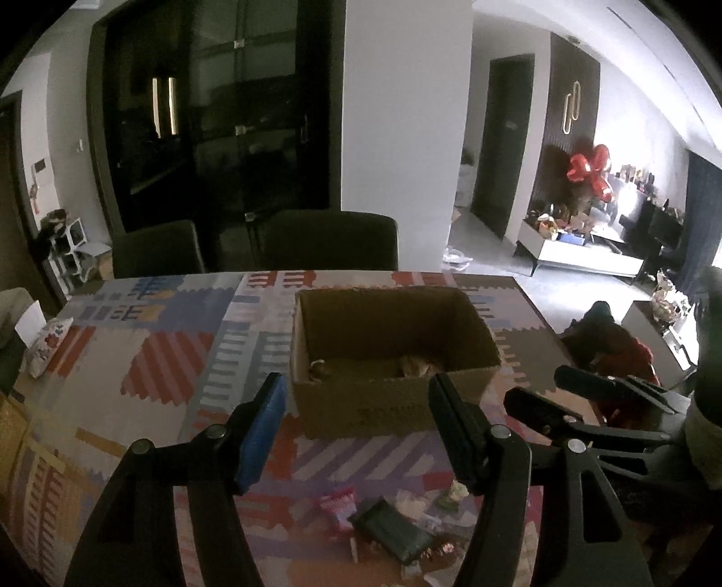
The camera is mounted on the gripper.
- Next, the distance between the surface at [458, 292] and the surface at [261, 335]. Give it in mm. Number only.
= 359
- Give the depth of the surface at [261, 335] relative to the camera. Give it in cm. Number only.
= 50.6
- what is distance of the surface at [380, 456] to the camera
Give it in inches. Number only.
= 13.3
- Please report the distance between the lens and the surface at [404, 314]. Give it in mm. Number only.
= 399
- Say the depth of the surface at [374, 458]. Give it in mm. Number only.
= 335
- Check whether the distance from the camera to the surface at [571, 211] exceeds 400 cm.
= Nope.
